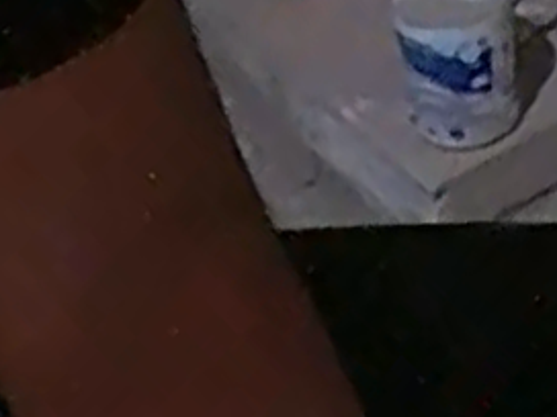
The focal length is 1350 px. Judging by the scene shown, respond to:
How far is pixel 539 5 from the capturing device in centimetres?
132.8

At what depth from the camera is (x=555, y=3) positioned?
52.13 inches

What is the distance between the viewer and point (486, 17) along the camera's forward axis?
3.657 ft

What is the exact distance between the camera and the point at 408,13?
1.142m

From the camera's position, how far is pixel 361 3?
1.460 m

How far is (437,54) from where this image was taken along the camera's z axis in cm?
112.5
